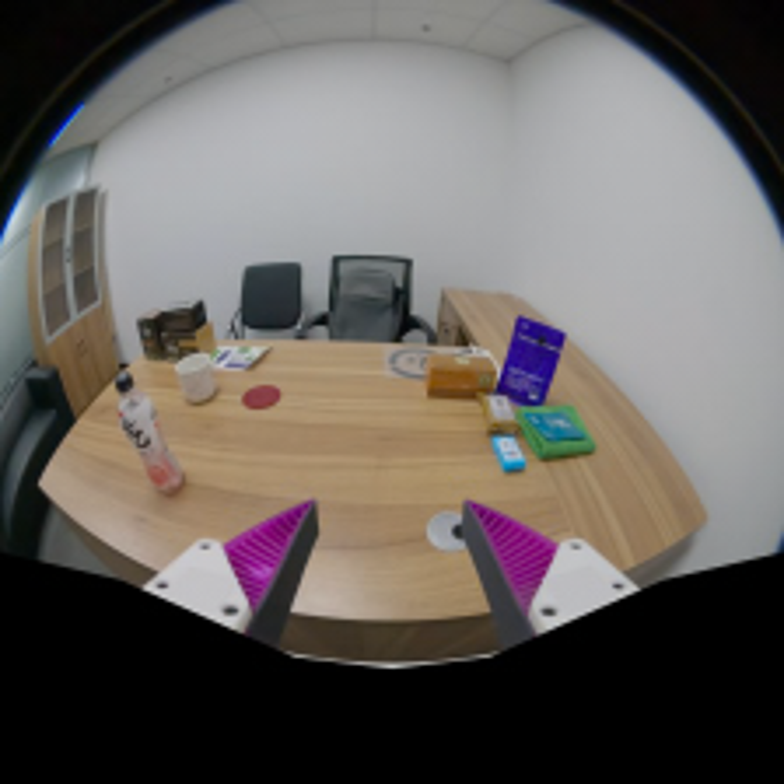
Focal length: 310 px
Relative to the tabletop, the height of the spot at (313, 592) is 0.0 in.
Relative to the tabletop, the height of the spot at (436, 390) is 0.8 in.
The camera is 14.8 in above the tabletop.
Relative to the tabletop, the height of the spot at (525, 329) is 6.6 in.
